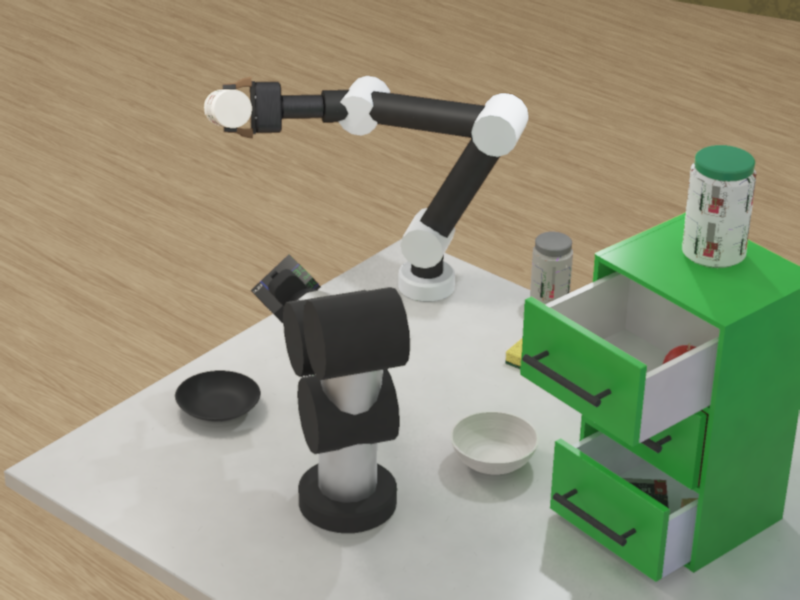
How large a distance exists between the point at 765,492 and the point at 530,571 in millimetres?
348

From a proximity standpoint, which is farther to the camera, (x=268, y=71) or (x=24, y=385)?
(x=268, y=71)

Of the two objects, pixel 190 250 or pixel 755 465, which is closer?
pixel 755 465

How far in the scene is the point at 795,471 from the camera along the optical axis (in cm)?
283.4

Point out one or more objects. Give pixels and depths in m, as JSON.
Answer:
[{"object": "bowl", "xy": [217, 395], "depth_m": 2.966}, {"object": "bottle", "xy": [227, 108], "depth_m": 3.073}]

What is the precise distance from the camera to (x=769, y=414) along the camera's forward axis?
2588 millimetres

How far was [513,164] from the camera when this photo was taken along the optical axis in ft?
17.49

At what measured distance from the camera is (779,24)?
20.268 ft

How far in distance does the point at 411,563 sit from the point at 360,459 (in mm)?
159

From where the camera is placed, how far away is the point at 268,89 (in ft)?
10.43

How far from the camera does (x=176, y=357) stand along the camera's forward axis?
14.723 ft

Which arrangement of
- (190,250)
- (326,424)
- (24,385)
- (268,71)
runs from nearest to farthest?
(326,424) → (24,385) → (190,250) → (268,71)

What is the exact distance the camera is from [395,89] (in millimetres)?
5722

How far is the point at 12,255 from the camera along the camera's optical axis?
15.967 feet

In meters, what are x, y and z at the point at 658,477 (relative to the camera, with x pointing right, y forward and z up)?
(0.376, 2.798, -0.258)

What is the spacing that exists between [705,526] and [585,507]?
0.17m

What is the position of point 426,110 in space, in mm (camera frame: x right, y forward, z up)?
(43, 3115, 307)

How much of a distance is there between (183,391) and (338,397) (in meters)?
0.44
